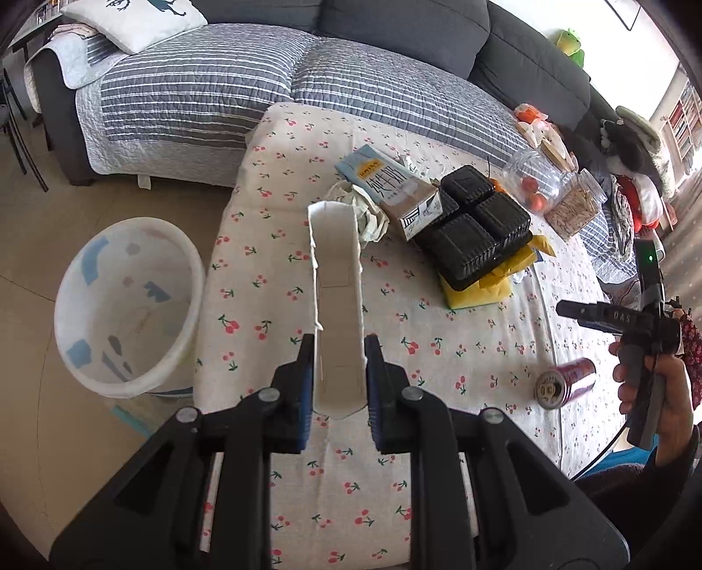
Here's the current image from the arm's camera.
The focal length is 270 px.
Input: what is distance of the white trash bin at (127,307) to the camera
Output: approx. 29.3 centimeters
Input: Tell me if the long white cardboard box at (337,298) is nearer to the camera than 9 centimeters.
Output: no
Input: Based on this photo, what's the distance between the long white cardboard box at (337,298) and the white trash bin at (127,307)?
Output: approx. 34.7 centimeters
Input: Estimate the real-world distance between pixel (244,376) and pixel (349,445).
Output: approx. 9.4 centimeters
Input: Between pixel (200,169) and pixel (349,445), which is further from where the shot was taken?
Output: pixel (200,169)
